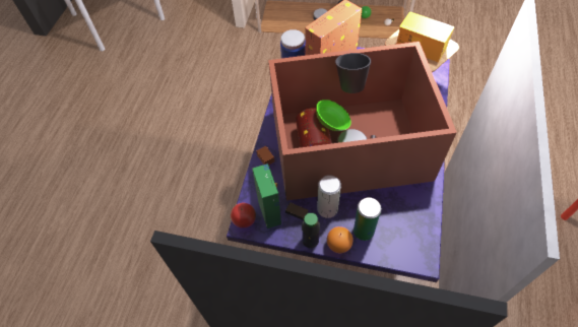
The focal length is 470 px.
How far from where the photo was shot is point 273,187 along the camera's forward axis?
1.071 meters

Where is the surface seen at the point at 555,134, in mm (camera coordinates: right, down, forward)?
(1205, -131, 2143)

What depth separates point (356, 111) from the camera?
1.391m

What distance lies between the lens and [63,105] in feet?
7.652

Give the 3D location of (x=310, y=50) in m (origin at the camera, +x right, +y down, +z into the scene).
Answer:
(0.062, -0.328, 1.350)

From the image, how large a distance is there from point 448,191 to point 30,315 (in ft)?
5.543

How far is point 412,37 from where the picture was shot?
1291 mm

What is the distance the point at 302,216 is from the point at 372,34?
1619 millimetres

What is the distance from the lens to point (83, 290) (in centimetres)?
182.0

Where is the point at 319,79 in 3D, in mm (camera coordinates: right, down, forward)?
(84, -231, 1286)

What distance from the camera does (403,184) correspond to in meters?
1.251

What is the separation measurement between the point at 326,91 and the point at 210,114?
1.057 metres

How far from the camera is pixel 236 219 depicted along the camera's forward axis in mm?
1163

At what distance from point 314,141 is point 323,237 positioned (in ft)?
0.814

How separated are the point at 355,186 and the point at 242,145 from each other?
1.026 meters

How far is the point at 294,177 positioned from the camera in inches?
45.07

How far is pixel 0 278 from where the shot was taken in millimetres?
1856

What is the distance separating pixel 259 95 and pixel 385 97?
1.035 meters
